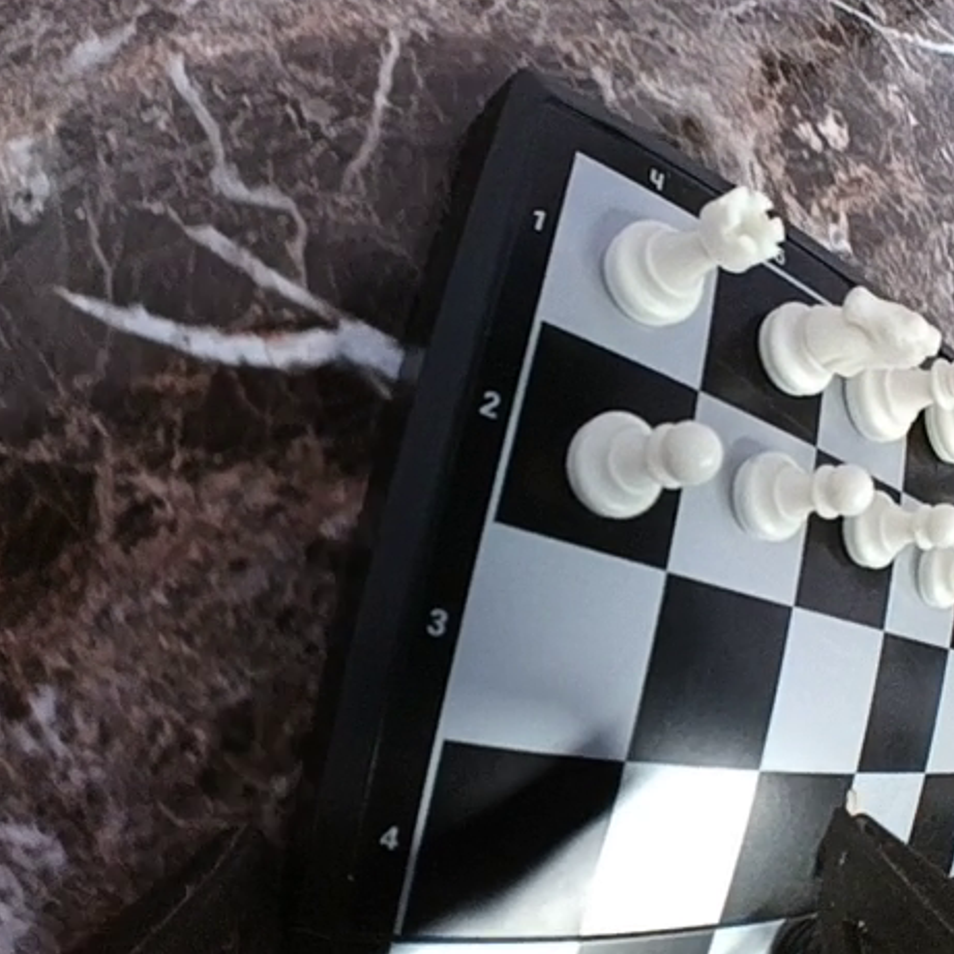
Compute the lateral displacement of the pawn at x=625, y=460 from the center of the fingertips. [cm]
right by 1.2 centimetres
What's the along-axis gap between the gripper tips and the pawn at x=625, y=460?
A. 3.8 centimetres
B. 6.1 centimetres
A
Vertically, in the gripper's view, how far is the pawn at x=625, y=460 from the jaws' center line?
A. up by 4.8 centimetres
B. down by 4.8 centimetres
A
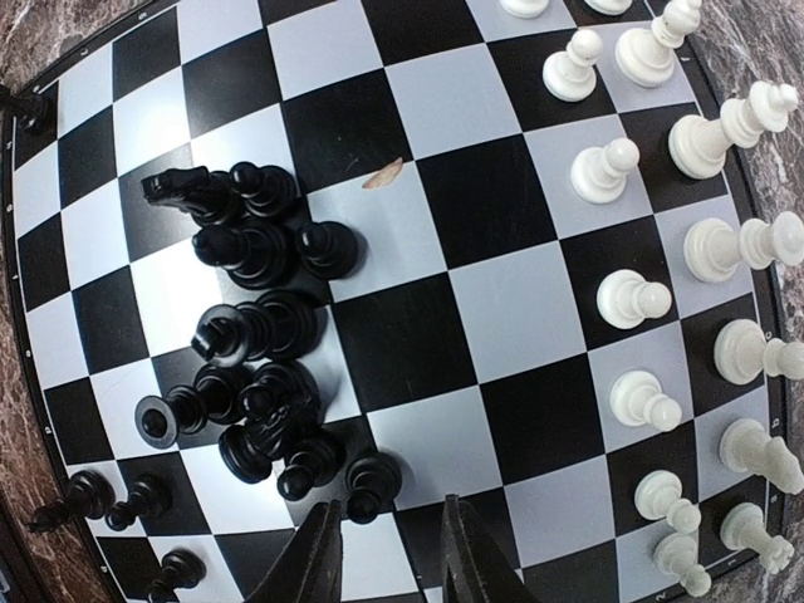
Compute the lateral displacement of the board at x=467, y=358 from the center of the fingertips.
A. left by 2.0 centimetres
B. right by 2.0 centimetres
B
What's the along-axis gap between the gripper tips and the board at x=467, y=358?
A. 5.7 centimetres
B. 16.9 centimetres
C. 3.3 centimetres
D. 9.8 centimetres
C
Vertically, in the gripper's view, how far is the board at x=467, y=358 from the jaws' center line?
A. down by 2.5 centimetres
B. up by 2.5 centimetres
B
